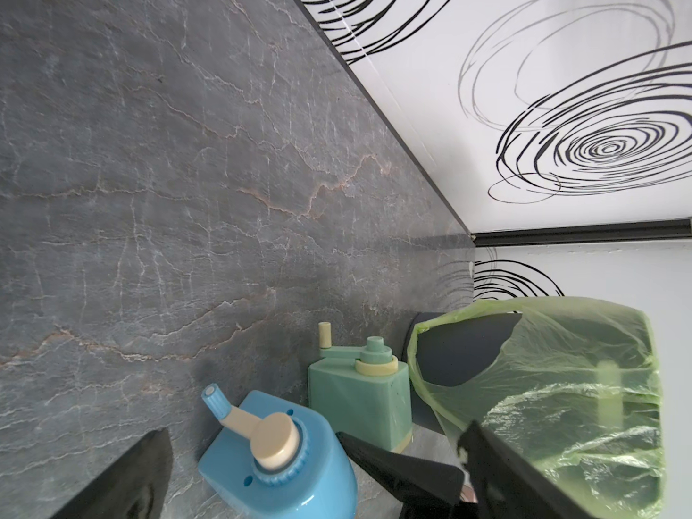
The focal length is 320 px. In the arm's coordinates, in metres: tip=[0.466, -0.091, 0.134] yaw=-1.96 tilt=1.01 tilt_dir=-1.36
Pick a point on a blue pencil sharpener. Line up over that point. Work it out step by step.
Blue pencil sharpener: pixel (276, 467)
Where the gripper would land: (132, 367)
Error right in the image ≈ 0.041 m
Error up in the image ≈ -0.045 m
Image right, in the arm's axes = (cos(yaw), sin(yaw)) = (cos(-1.96), sin(-1.96)) = (-0.379, -0.925)
Image up, in the arm's axes = (-sin(yaw), cos(yaw)) = (0.925, -0.379)
Move = error right · image right + error up · image up = 0.041 · (-0.379, -0.925) + (-0.045) · (0.925, -0.379) = (-0.057, -0.021) m
Goal = tip + move = (0.466, -0.091) + (-0.057, -0.021) = (0.409, -0.112) m
Length of the move = √((-0.057)² + (-0.021)²) = 0.061 m
Lined up before moving (within 0.02 m)? 0.061 ≥ 0.02, so no
